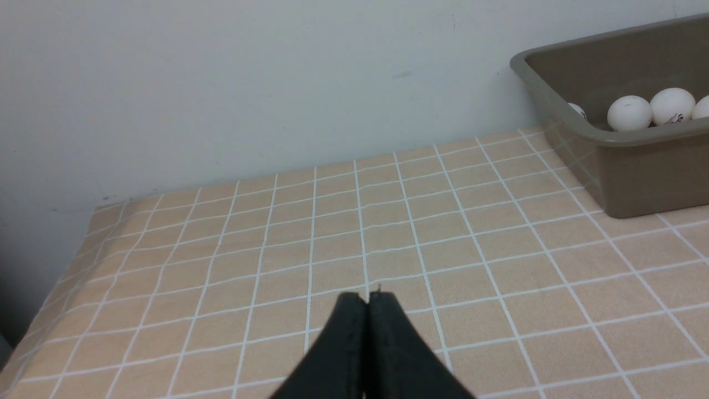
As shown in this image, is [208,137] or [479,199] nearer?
[479,199]

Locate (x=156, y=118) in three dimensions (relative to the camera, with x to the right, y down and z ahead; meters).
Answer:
(-0.230, -0.100, 0.577)

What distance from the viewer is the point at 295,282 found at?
42.2cm

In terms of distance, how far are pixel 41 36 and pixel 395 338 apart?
584mm

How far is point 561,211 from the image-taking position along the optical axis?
16.96 inches

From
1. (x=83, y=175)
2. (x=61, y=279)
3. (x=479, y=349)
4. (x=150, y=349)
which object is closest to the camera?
(x=479, y=349)

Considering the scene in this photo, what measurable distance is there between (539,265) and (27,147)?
22.85 inches

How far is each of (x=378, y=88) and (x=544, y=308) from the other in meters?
0.31

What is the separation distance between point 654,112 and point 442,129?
214 mm

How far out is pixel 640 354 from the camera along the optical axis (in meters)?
0.30

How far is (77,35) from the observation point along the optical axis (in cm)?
52.5

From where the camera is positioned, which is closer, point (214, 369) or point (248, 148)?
point (214, 369)

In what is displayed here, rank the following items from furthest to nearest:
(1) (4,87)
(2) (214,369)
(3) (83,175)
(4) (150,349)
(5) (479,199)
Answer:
1. (3) (83,175)
2. (1) (4,87)
3. (5) (479,199)
4. (4) (150,349)
5. (2) (214,369)

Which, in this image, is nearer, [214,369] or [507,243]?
[214,369]

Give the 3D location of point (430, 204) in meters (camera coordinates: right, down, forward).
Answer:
(0.071, -0.002, 0.482)

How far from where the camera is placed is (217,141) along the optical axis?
1.946 ft

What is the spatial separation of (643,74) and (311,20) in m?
0.35

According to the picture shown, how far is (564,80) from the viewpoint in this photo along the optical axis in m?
0.53

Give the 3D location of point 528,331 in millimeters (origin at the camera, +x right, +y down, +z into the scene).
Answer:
(113, 82, 331)

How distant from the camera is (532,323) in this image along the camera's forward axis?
13.21 inches

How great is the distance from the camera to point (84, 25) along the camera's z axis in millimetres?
519

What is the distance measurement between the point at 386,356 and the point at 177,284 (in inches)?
15.98

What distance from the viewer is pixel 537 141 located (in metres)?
0.54
